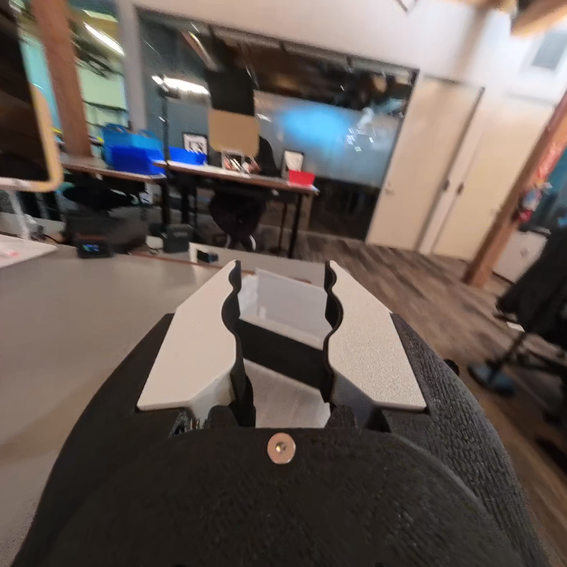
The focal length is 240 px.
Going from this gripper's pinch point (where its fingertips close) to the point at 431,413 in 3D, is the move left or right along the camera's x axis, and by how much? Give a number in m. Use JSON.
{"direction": "right", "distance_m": 0.038}

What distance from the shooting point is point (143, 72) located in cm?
323.5

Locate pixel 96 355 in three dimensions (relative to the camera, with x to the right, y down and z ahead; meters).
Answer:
(-0.283, 0.108, 0.360)

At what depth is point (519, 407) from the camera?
1372mm

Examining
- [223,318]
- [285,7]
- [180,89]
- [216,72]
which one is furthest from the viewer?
[285,7]

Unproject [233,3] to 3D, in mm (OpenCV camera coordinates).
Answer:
(-606, -3397, 2882)

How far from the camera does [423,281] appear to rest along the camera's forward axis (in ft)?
9.83

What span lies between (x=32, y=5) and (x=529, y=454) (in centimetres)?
453.3

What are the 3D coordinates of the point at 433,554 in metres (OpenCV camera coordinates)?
(0.024, 0.043, 0.038)

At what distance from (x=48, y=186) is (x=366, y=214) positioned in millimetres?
4170

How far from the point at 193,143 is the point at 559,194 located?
517.3 cm

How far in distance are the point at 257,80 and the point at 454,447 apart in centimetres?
436.3

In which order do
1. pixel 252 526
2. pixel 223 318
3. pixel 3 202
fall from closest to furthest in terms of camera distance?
pixel 252 526 < pixel 223 318 < pixel 3 202

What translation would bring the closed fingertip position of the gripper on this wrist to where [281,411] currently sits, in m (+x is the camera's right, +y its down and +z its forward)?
(-0.002, 0.190, 0.175)

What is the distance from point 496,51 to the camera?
3.07 m

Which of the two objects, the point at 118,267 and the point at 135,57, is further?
the point at 135,57

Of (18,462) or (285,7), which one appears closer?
(18,462)

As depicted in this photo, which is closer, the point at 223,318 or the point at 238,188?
the point at 223,318

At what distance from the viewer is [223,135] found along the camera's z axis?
1.63m

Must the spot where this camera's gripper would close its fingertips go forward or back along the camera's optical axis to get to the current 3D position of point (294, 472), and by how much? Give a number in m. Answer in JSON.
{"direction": "back", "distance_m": 0.107}

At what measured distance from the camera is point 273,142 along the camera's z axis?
3.62 metres

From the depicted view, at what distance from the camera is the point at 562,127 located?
2.34 m

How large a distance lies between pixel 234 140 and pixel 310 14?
2.73 metres

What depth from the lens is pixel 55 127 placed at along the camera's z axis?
3.42 metres

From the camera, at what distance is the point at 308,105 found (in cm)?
340.1

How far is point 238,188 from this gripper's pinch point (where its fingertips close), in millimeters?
1803

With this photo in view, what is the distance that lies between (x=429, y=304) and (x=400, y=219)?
219.6cm
